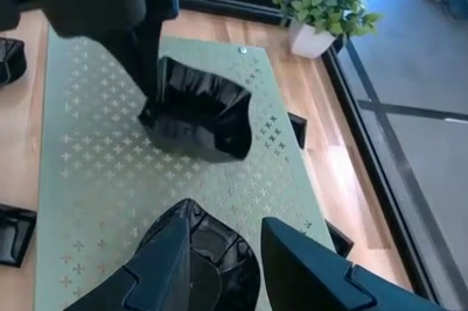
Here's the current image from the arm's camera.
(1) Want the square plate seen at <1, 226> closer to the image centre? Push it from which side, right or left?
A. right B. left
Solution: B.
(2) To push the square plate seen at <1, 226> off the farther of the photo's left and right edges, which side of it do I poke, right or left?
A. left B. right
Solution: A.
